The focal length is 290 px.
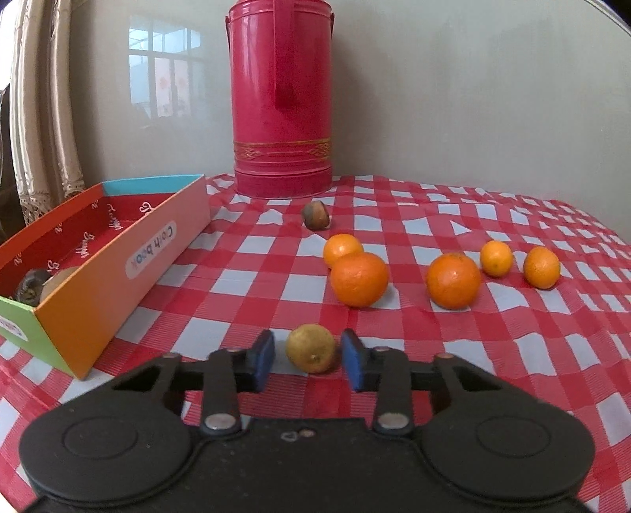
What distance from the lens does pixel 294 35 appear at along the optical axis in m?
0.271

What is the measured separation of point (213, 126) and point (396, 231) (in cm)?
40.5

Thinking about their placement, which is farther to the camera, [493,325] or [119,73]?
[119,73]

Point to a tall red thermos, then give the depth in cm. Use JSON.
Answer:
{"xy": [282, 98], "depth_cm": 31.6}

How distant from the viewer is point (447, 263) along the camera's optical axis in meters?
0.187

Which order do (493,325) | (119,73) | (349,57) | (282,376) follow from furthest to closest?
(119,73)
(349,57)
(493,325)
(282,376)

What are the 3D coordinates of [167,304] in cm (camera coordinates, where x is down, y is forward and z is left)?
(2.8, 20.2, 10.6)

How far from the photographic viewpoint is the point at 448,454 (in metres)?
0.043

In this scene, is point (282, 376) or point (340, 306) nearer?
point (282, 376)

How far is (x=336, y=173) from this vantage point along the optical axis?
511 mm

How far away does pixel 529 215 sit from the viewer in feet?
1.181

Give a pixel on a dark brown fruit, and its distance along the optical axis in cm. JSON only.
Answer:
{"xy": [316, 214], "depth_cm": 29.3}

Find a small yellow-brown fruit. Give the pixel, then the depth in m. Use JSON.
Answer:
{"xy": [312, 348], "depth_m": 0.142}

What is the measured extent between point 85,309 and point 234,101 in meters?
0.339

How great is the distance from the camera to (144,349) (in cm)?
16.3

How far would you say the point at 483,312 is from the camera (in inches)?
7.38

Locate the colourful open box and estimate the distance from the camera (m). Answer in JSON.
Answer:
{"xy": [118, 272], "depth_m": 0.172}

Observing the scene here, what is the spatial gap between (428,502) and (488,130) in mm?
575

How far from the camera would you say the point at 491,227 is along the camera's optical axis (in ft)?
1.053

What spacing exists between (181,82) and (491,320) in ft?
2.015

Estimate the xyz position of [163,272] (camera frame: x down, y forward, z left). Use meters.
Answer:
(0.004, 0.234, 0.125)
